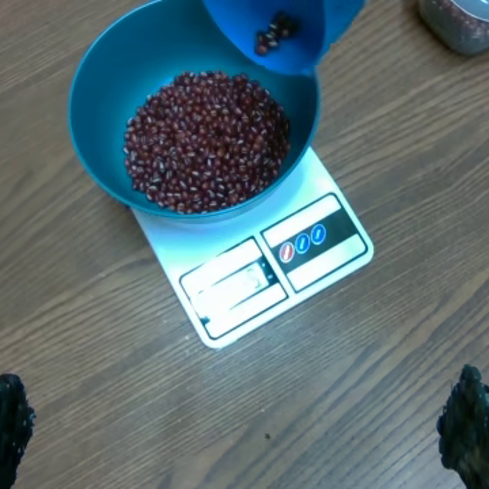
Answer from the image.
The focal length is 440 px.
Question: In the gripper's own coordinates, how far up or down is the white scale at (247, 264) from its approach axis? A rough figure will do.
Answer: Go 4 in down.

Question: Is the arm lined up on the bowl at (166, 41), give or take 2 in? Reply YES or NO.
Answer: NO

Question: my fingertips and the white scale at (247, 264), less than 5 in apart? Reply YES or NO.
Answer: NO

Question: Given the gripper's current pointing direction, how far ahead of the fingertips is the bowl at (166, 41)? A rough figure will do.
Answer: Still 12 in.

